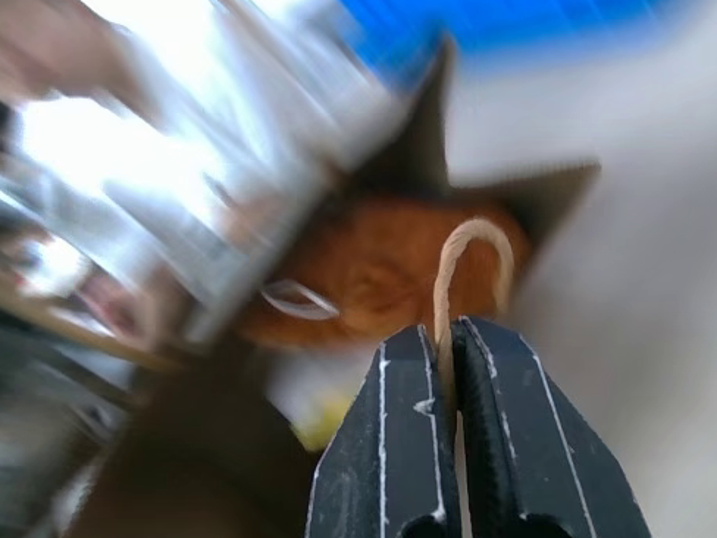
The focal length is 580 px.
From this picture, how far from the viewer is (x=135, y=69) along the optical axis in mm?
848

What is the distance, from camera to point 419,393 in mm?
71

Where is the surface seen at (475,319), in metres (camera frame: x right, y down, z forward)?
(0.018, 0.008, 0.087)

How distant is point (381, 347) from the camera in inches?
3.13

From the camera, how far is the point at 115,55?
0.839 m

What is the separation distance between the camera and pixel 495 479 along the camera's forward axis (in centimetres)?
6.1

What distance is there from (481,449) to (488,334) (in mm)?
20

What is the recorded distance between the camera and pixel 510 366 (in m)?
0.075

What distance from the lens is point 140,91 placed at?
2.803 ft

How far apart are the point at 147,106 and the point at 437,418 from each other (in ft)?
2.938

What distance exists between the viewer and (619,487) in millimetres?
60

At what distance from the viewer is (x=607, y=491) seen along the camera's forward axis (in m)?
0.060

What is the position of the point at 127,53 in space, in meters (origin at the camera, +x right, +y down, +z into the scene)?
(-0.330, -0.308, 0.843)

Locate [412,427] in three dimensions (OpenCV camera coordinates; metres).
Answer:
(0.006, 0.018, 0.066)
